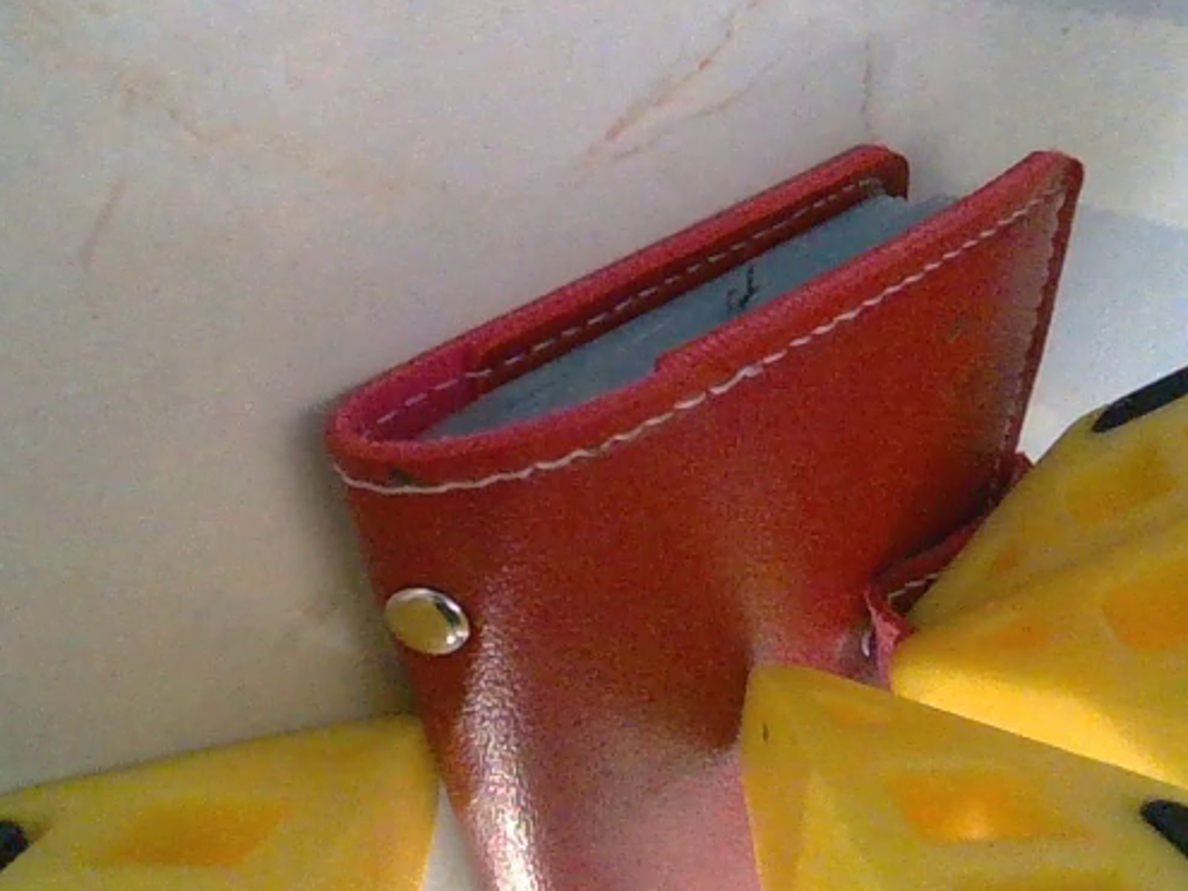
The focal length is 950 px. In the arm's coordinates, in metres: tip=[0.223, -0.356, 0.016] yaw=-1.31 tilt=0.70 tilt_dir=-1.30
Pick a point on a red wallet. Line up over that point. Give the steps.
Red wallet: at (661, 531)
Going straight down, the gripper lands at: (578, 712)
Gap right in the image ~ 0.001 m
Gap up in the image ~ 0.027 m
Image right, in the arm's axes = (cos(yaw), sin(yaw)) = (cos(-1.31), sin(-1.31)) = (0.258, -0.966)
Image up, in the arm's axes = (-sin(yaw), cos(yaw)) = (0.966, 0.258)
Move = gap right * image right + gap up * image up = 0.001 * (0.258, -0.966) + 0.027 * (0.966, 0.258) = (0.026, 0.006) m
Goal = tip + move = (0.223, -0.356) + (0.026, 0.006) = (0.249, -0.350) m
Length of the move = sqrt(0.026**2 + 0.006**2) = 0.027 m
Already lined up (within 0.02 m)? 0.027 >= 0.02, so no
